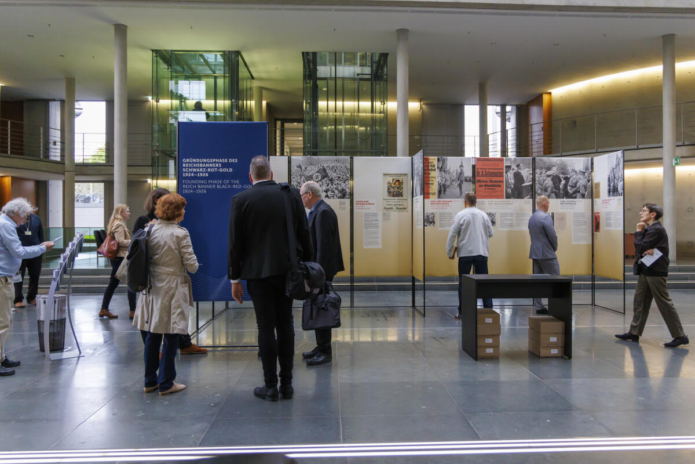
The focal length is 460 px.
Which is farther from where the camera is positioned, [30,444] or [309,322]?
[309,322]

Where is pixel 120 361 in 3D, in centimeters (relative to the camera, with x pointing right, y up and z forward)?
(-228, -130, 460)

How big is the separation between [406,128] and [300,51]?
432 cm

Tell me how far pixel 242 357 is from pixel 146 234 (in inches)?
70.2

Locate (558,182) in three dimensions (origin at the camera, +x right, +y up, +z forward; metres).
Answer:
(3.57, 0.83, 7.74)

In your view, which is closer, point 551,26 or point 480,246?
point 480,246

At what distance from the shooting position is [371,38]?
41.8 feet

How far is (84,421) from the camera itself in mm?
3141

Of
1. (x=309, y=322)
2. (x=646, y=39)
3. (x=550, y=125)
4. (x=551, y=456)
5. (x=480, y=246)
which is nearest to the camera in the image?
(x=551, y=456)

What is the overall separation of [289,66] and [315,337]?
1237cm

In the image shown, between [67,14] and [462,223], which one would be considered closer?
[462,223]

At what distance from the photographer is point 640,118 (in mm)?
16375

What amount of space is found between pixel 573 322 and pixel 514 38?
30.5 feet

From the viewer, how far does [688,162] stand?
48.5ft

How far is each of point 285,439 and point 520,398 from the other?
1.85 metres

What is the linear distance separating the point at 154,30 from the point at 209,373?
11.1m

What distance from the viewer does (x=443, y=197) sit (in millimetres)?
7520

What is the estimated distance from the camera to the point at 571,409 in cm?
331

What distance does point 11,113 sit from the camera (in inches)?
794

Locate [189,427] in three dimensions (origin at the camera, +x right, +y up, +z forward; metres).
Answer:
(-1.05, -1.29, 3.02)

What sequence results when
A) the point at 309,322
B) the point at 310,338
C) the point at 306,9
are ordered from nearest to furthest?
the point at 309,322 → the point at 310,338 → the point at 306,9

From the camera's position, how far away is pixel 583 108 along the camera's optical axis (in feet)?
59.4

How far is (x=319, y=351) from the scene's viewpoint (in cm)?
453
